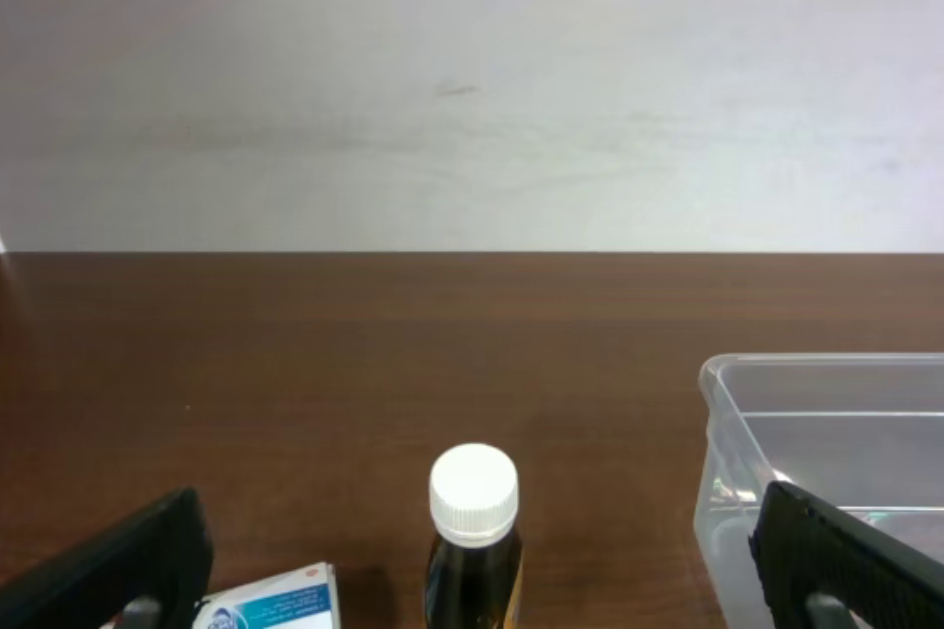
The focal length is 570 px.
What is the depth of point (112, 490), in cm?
33.1
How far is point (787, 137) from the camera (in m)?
0.566
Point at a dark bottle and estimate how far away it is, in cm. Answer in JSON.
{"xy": [472, 587], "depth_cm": 18.9}
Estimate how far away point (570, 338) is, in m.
0.477
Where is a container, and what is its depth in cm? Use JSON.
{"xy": [902, 434], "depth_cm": 28.3}
